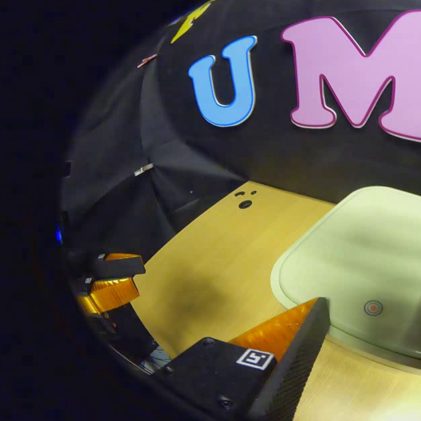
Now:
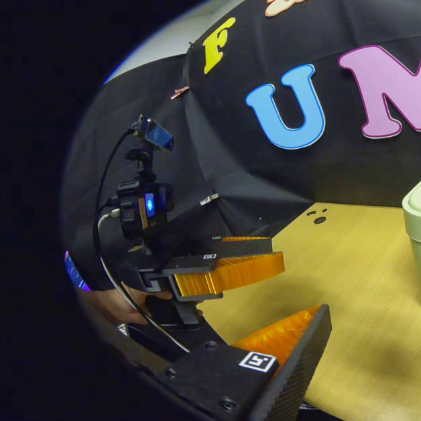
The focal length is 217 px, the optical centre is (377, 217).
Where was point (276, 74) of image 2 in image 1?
[220, 45]
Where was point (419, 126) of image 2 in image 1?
[357, 121]
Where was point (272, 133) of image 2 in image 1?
[204, 107]
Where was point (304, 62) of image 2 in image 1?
[249, 33]
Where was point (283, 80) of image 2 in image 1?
[224, 52]
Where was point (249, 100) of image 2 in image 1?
[191, 71]
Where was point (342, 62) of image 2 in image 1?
[286, 34]
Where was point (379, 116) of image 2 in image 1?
[311, 101]
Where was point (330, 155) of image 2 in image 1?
[260, 138]
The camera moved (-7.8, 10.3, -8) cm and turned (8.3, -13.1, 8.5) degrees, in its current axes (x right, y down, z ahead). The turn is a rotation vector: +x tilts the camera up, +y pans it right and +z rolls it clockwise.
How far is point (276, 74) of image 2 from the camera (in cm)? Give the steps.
Same point in image 1: (220, 45)
Lens distortion: too large to triangulate
Estimated depth ≈ 47.0 cm
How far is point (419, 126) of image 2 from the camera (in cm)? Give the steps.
Same point in image 1: (357, 121)
Lens distortion: too large to triangulate
Estimated depth ≈ 47.9 cm
